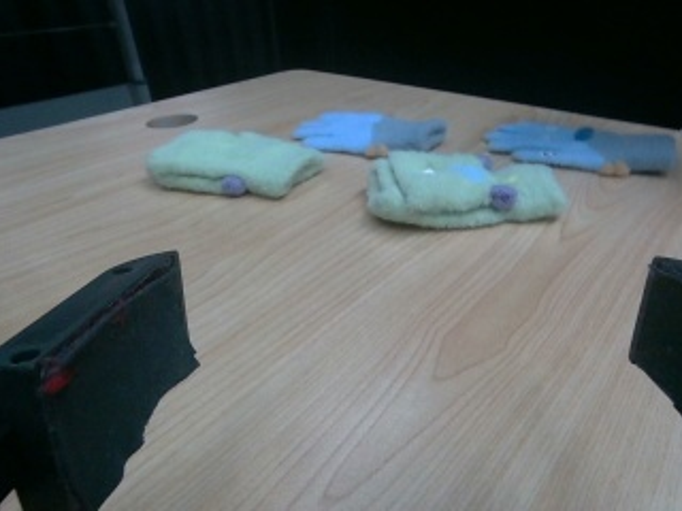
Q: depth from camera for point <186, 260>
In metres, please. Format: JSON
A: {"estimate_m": 0.250}
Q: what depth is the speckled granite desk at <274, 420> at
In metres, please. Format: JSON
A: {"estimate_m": null}
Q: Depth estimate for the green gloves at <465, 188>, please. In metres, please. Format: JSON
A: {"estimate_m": 0.258}
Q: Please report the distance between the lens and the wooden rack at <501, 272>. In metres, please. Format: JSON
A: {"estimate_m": null}
